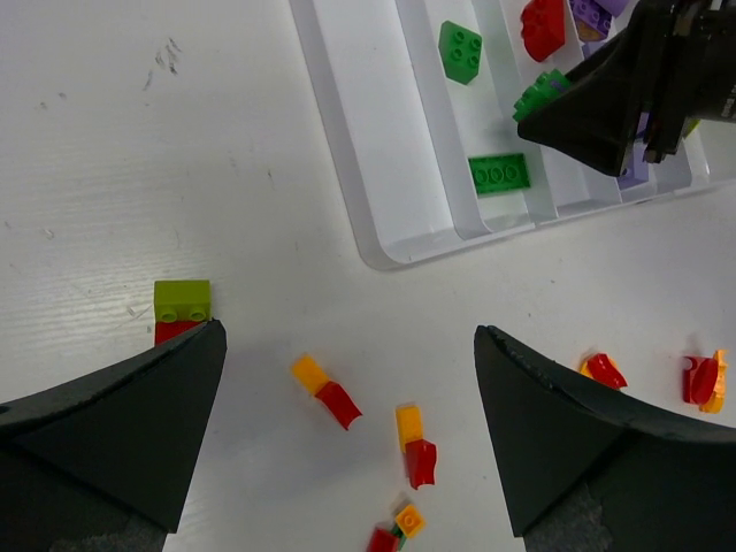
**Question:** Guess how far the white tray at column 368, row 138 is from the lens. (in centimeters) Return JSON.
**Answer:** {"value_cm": 35.5}

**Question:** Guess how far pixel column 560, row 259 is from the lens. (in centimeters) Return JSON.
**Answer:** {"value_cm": 41.8}

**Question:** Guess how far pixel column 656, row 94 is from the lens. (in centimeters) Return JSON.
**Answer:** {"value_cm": 24.6}

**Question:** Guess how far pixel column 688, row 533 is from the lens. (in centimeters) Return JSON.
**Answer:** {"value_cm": 5.8}

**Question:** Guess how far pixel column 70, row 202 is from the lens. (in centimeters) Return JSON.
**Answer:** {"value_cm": 27.7}

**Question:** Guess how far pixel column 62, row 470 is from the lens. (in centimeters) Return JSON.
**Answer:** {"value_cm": 7.0}

